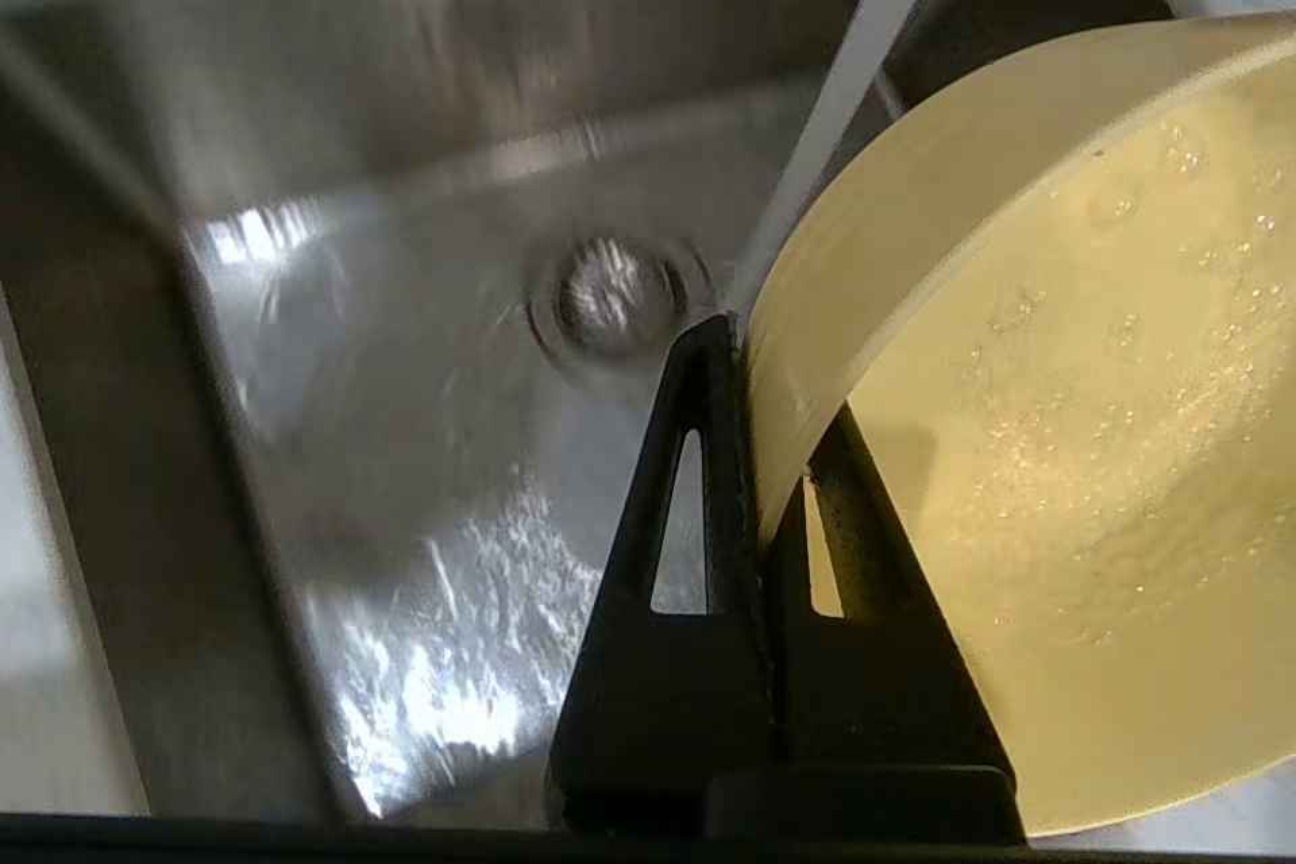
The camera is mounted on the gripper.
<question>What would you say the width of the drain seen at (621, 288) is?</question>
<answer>~11.4 cm.</answer>
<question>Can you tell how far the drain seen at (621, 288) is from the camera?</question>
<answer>~55.3 cm.</answer>
